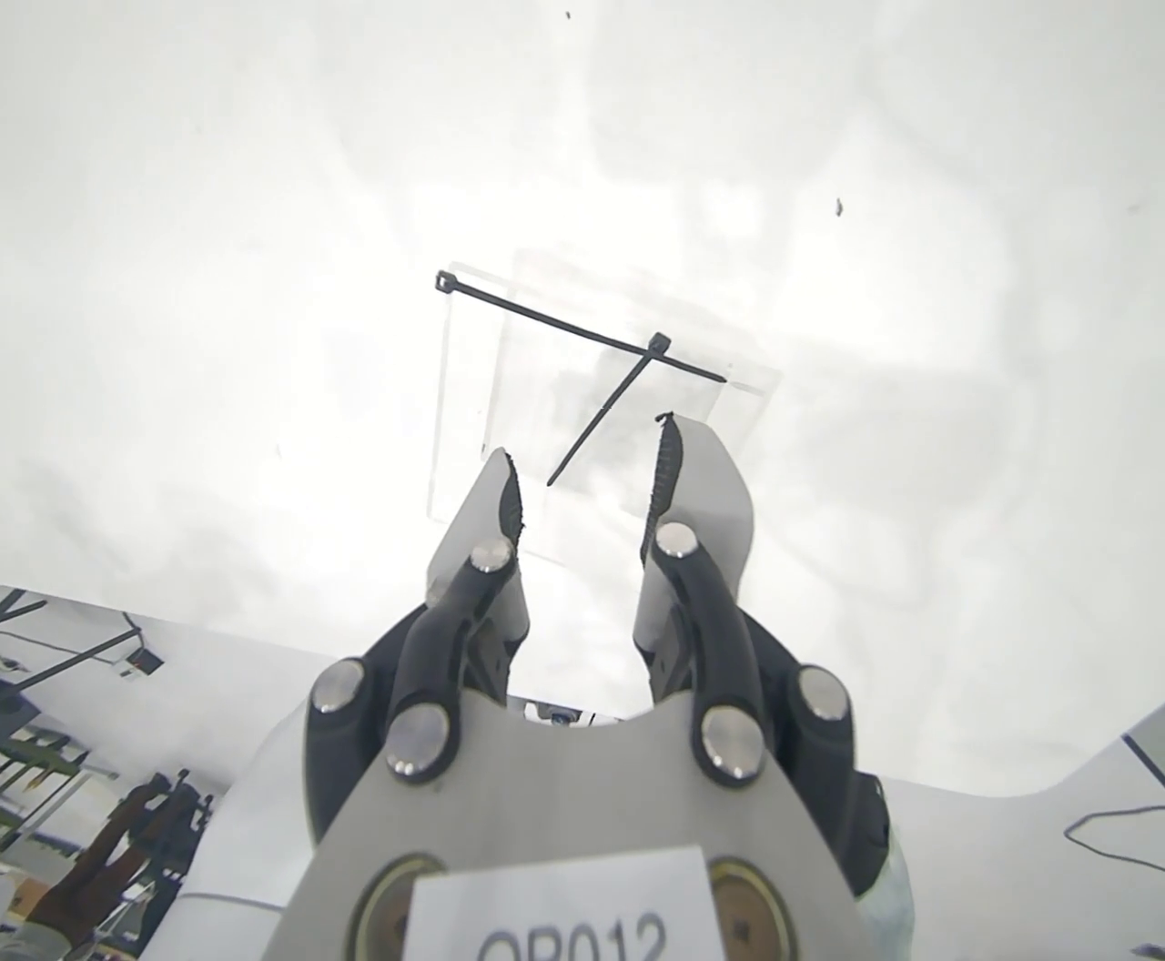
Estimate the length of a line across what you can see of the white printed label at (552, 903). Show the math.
True span ≈ 4.0 cm
Edges: (411, 903), (713, 903)
Span in pixels = 713 - 411 = 302 px
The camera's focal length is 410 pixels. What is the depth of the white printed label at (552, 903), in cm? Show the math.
Depth = focal length × true span / span in pixels = 410 × 4.0 / 302 = 5.4 cm
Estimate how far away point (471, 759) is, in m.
0.064
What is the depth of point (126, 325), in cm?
18.8
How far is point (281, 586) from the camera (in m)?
0.275
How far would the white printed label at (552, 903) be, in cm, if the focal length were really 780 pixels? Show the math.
Depth = focal length × true span / span in pixels = 780 × 4.0 / 302 = 10.3 cm
